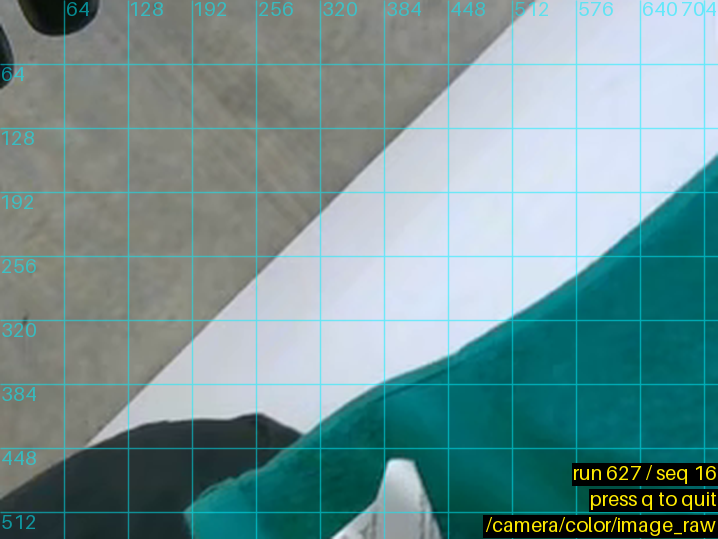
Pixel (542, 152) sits 518 millimeters from the camera.
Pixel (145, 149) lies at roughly 683 millimeters from the camera.
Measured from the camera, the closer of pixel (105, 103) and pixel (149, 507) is pixel (149, 507).
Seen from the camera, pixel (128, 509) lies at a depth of 357 millimeters.
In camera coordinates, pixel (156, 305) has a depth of 697 millimeters.
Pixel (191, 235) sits 703 millimeters from the camera.
